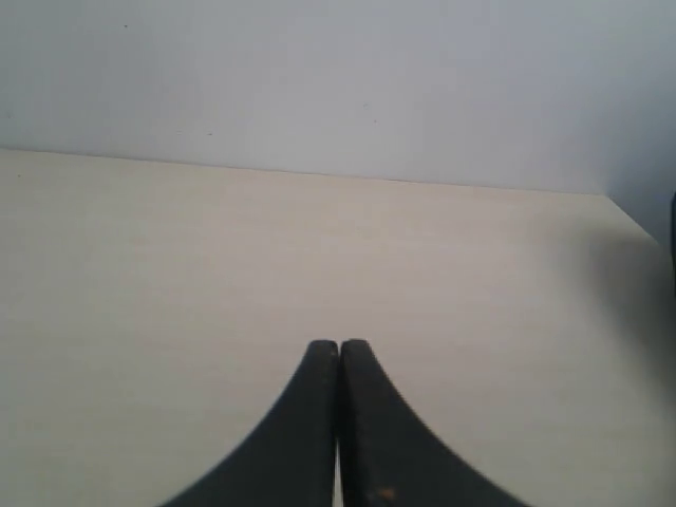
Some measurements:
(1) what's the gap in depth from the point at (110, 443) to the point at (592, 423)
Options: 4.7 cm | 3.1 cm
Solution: 4.7 cm
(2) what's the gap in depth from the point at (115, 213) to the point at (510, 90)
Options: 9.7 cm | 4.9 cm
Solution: 9.7 cm
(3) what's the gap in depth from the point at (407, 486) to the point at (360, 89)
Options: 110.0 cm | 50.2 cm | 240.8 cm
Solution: 50.2 cm
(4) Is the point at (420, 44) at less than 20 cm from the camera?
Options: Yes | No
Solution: No
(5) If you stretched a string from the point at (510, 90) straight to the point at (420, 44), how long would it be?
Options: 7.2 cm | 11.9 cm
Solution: 11.9 cm
